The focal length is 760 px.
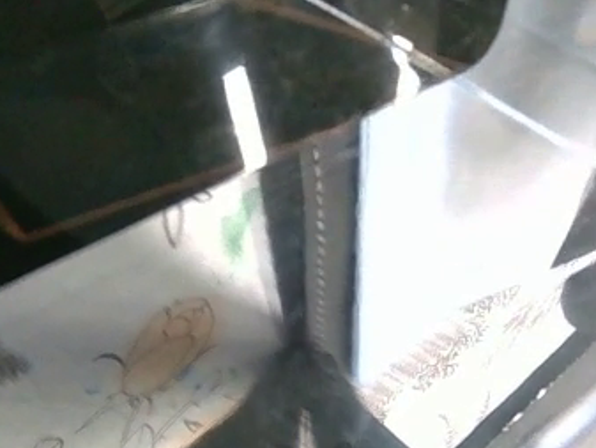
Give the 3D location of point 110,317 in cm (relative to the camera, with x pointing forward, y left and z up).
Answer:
(10.7, 2.6, -1.3)

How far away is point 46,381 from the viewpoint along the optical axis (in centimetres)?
10.5

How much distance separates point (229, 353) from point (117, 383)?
0.02m

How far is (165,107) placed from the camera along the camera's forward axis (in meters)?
0.09

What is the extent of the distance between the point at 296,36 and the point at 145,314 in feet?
0.15

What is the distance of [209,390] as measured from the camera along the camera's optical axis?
134 mm

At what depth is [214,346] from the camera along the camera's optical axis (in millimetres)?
127

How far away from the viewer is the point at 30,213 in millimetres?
86

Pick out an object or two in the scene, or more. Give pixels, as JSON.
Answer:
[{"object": "clear plastic box", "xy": [550, 160]}]

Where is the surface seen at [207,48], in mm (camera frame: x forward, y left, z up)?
(89, 10, 20)

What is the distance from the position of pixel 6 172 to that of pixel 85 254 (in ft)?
0.06

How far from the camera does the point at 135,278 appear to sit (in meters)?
0.10

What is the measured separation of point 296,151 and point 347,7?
0.83 inches

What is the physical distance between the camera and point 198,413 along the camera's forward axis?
13.7 cm

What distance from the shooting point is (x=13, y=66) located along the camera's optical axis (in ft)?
0.25
